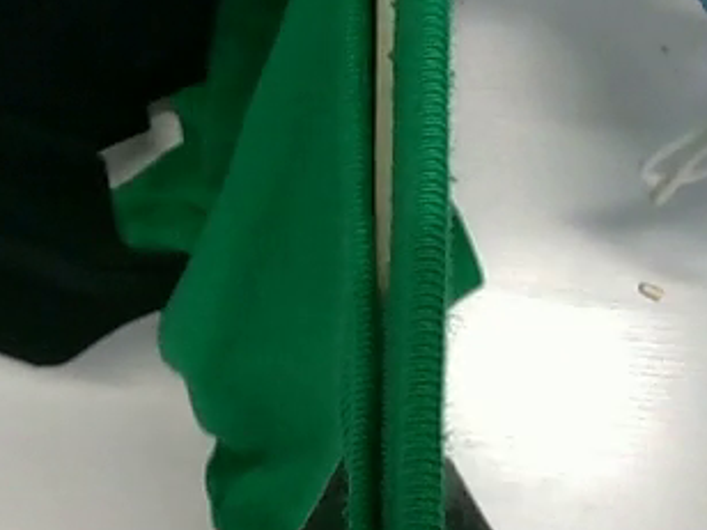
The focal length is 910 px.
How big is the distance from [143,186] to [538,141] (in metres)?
0.227

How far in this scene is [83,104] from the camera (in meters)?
0.503

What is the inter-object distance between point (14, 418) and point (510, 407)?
0.285 m

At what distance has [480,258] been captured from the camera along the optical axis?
1.722ft

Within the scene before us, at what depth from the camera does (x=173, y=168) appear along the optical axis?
49.7 cm

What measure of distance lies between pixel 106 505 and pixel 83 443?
38 millimetres

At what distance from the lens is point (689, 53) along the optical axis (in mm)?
537

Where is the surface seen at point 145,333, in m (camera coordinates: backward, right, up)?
(-0.528, -0.120, -0.040)

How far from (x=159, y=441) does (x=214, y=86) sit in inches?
7.94

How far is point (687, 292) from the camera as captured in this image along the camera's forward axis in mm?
516

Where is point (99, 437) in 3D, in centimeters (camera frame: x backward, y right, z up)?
(-52.0, -14.5, -9.9)

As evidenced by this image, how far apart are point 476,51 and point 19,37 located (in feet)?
0.842

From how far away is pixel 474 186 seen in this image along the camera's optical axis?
53.1 cm

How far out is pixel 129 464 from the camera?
0.516 m

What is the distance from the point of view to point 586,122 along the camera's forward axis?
53.4cm

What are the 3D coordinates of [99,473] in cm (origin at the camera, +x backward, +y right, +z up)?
(-51.6, -14.5, -12.0)

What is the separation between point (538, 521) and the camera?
0.500 metres
